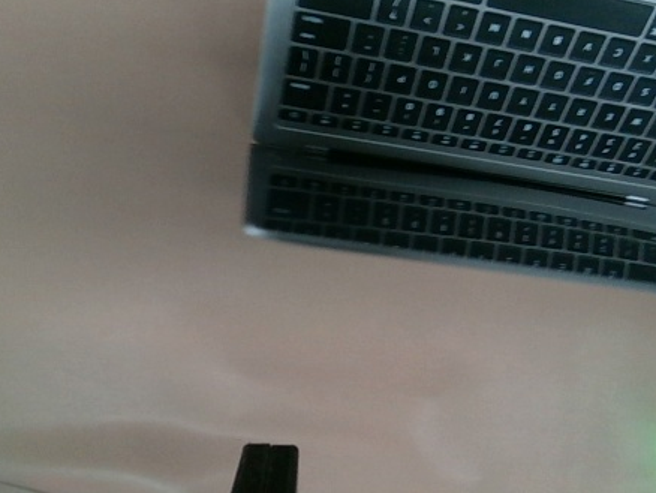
In camera coordinates, the keyboard seen at (511, 59) has a depth of 33.5 cm.
Comparing how far the point at (141, 167) and the point at (638, 346) are from the camera, the farther is the point at (638, 346).
Between the keyboard seen at (511, 59) and the point at (315, 478), the distance is 42.2 cm.
The distance between the lens and the point at (435, 276) is 42.8 cm.
Seen from the camera, the point at (638, 450) lies at a depth of 57.0 cm.
By my estimate, the point at (315, 478) is 56.4 cm from the camera.
Along the camera's viewing axis, the point at (331, 218) is 36.1 cm out.
The point at (74, 215) appears at a camera distance of 37.9 cm.
